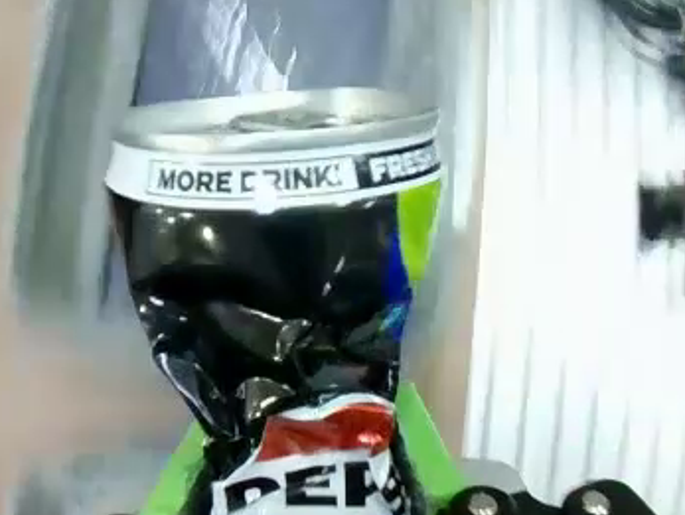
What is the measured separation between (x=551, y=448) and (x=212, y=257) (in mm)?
507

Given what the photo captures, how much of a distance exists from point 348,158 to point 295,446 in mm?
49

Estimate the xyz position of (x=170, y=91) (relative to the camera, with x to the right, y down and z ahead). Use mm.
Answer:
(-107, -105, 434)

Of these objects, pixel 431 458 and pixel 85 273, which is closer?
pixel 431 458

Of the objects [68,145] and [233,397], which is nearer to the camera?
[233,397]

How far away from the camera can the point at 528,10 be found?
1.944 ft

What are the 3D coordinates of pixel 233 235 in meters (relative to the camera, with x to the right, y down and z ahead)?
(-0.017, -0.003, 0.109)

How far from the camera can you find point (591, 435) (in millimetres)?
552

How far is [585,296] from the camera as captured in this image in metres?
0.567

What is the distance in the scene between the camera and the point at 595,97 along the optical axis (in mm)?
584

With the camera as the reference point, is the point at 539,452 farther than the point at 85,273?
Yes

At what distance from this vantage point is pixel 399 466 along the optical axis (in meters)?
0.122

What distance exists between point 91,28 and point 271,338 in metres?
0.322

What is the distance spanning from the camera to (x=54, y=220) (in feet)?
1.186

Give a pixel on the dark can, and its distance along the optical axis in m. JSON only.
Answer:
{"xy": [277, 352], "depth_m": 0.115}

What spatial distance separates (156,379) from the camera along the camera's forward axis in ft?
1.407

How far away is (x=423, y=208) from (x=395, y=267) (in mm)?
11

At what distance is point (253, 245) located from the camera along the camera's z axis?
10.9 cm
